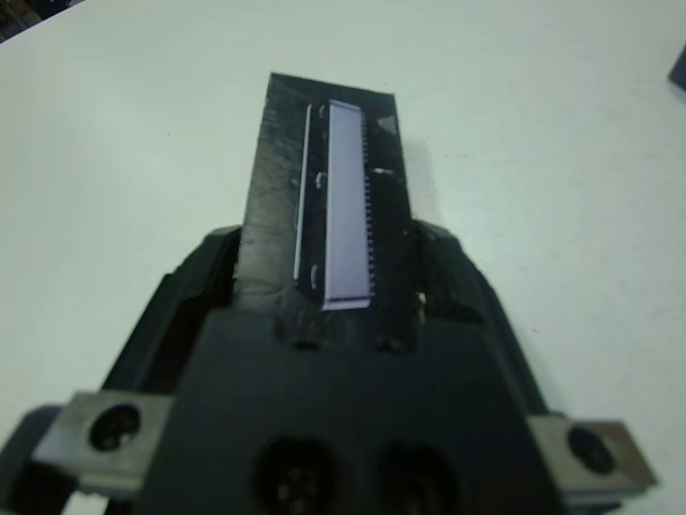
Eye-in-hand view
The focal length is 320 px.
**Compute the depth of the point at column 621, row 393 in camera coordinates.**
111 millimetres from the camera.

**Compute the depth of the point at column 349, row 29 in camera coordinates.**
227 millimetres from the camera.

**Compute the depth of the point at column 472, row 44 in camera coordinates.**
203 millimetres from the camera.

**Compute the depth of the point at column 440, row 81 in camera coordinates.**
195 millimetres from the camera.

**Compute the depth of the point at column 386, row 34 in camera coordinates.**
222 millimetres from the camera.

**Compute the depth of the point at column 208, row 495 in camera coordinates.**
38 millimetres from the camera.

